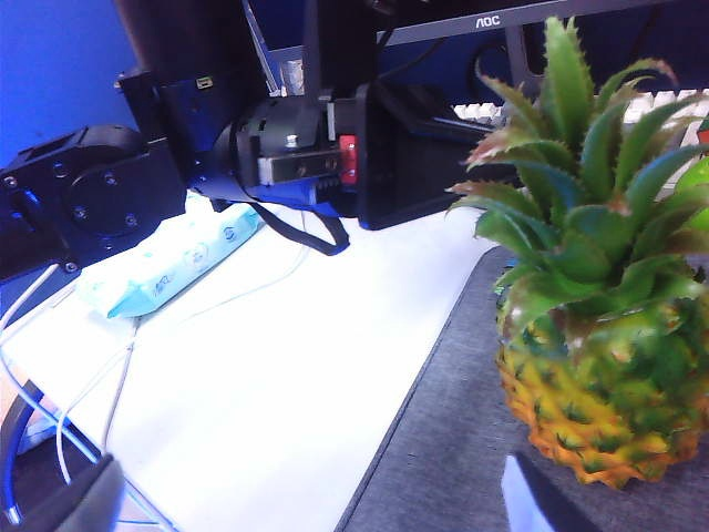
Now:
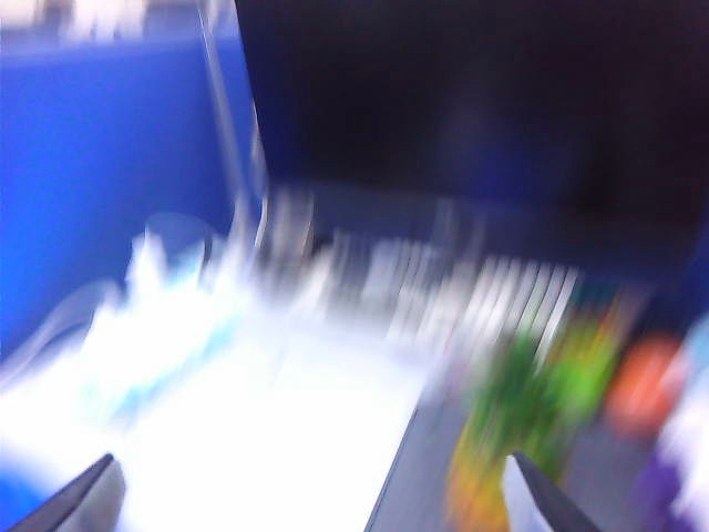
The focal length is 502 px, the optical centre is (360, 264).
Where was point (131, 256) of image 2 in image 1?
hidden
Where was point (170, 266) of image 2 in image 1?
hidden
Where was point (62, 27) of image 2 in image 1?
out of view
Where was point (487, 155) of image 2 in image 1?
out of view
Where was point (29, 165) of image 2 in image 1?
out of view
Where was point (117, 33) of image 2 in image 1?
out of view
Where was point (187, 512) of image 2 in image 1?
[184, 421]
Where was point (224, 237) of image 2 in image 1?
hidden
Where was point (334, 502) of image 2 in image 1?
[359, 401]
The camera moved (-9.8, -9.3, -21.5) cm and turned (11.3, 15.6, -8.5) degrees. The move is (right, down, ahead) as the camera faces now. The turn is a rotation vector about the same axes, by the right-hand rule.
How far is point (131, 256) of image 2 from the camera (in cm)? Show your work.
Same point in image 1: hidden, so can't triangulate
Depth ≈ 93.5 cm
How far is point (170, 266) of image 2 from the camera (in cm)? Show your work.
Same point in image 1: hidden, so can't triangulate
Depth ≈ 101.9 cm
